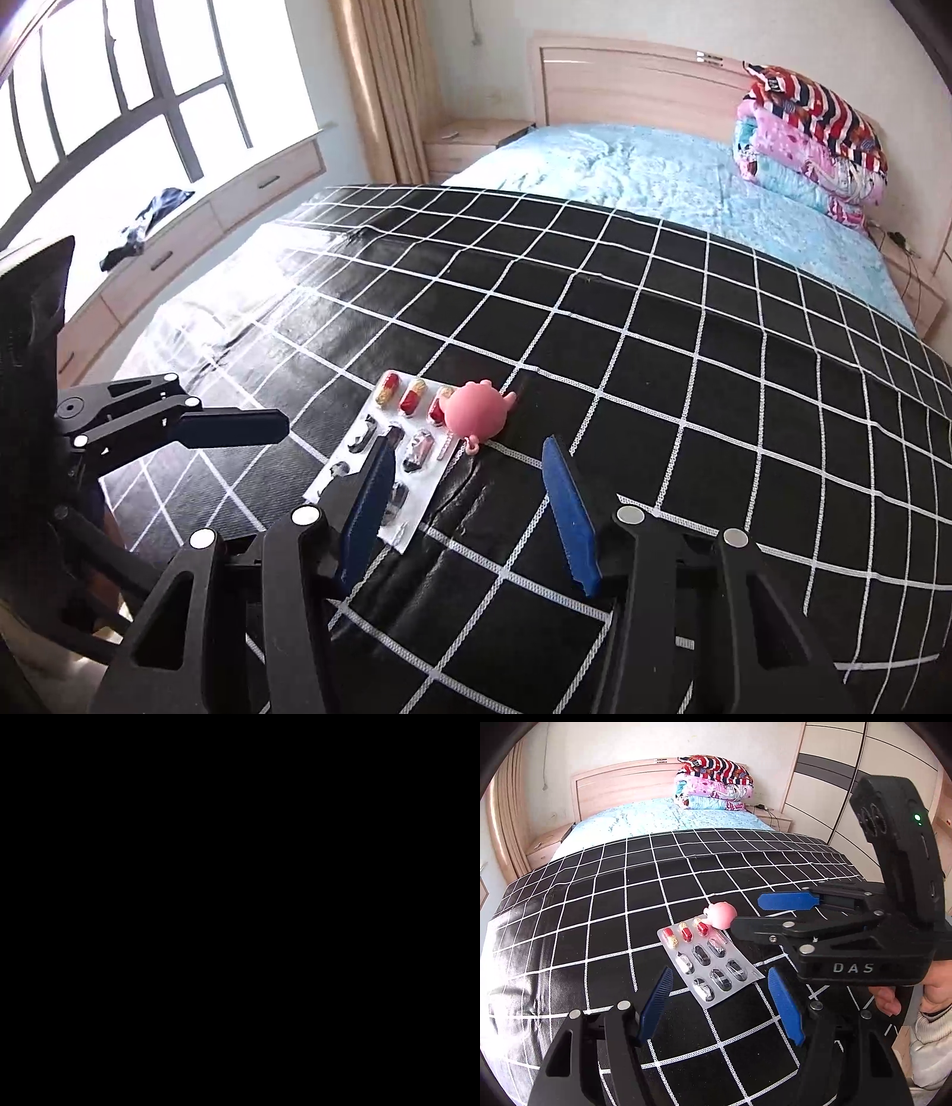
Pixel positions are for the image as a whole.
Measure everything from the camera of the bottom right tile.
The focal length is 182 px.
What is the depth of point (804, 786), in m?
1.486
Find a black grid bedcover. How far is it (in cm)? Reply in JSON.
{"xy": [598, 929], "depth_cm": 16.1}
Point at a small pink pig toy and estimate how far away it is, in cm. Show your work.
Pixel: (720, 915)
Endpoints: (714, 927), (724, 901)
Span in the image = sqrt((724 - 714)^2 + (927 - 901)^2) = 28 px
Physical span: about 2.7 cm
Distance = focal length * physical span / span in the image = 182 * 2.7 / 28 = 17.6 cm
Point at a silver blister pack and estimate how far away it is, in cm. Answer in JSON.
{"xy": [710, 962], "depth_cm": 15.5}
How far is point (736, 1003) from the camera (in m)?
0.133
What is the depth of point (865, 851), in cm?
117.5
